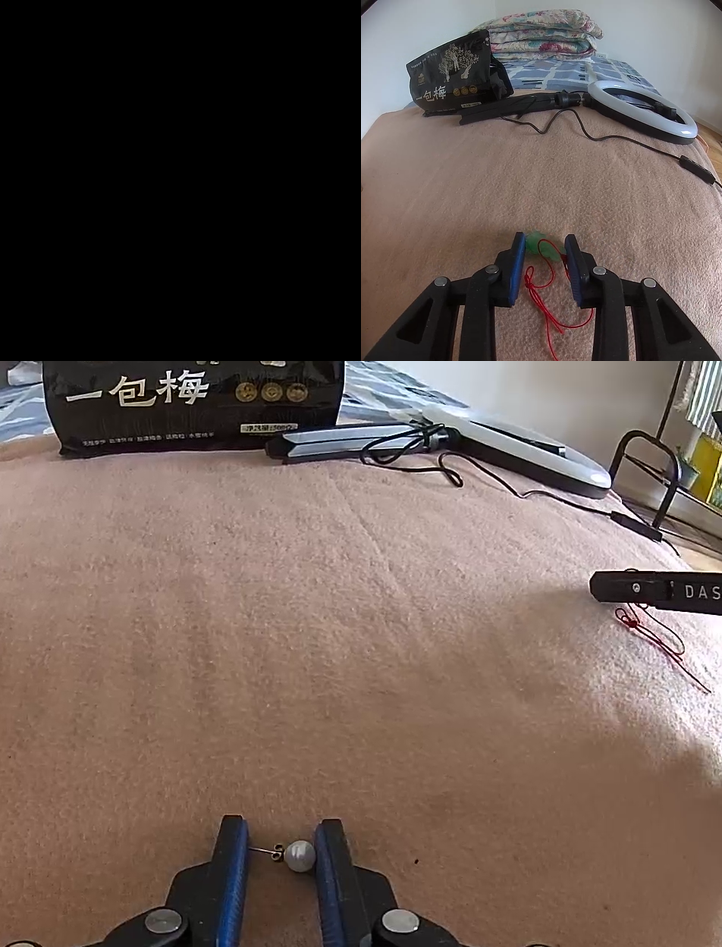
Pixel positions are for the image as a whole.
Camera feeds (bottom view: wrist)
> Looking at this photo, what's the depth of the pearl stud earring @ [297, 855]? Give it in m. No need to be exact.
About 0.11 meters
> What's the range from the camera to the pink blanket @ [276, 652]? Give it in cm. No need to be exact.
About 18 centimeters
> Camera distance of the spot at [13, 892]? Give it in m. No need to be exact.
About 0.09 meters
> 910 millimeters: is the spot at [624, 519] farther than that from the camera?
No
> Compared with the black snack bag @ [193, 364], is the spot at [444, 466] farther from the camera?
Yes
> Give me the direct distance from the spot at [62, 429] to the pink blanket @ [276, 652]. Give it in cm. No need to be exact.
About 30 centimeters
